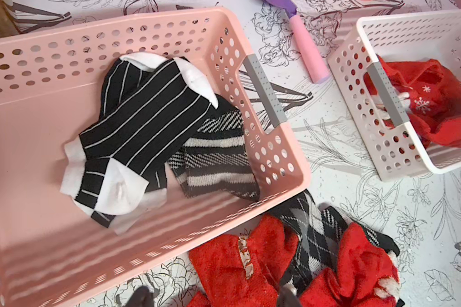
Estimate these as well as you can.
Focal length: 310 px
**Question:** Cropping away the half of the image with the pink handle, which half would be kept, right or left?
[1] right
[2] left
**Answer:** 2

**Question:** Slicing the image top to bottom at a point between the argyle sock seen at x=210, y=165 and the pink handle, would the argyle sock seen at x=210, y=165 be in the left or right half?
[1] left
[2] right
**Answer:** 1

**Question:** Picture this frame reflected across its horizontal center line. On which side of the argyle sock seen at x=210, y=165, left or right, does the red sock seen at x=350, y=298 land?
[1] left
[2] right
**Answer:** 2

